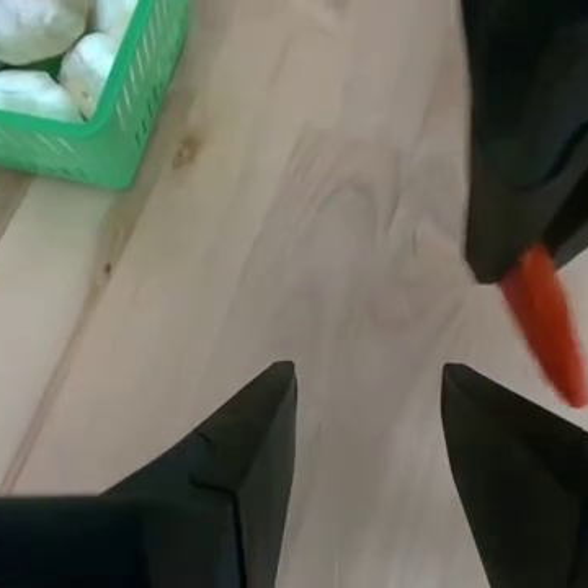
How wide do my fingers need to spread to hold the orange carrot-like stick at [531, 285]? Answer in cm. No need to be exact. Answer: approximately 1 cm
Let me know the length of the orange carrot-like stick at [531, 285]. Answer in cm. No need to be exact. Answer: approximately 3 cm
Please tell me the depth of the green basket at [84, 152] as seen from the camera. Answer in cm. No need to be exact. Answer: approximately 17 cm
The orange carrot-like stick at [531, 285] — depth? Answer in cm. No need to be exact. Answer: approximately 12 cm
